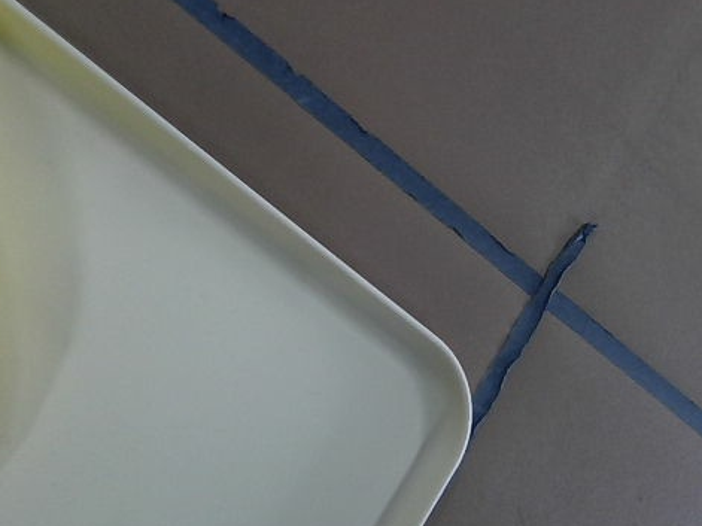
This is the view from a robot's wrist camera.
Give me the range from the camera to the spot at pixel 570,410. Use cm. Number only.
29
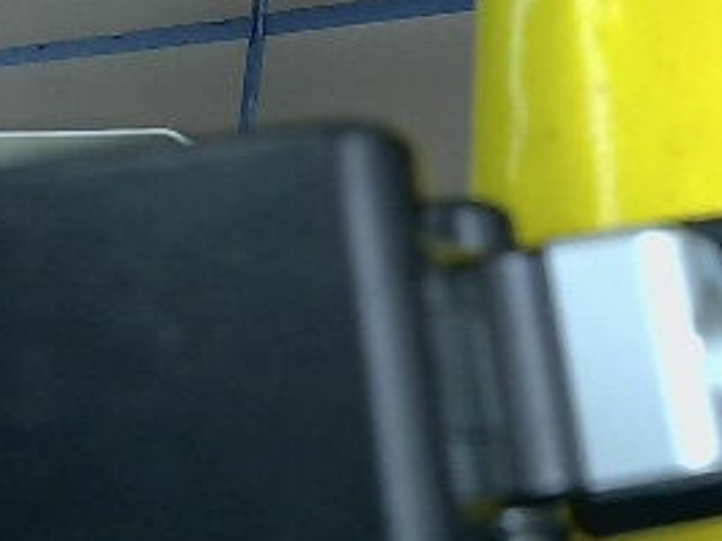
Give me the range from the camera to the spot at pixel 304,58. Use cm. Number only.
53
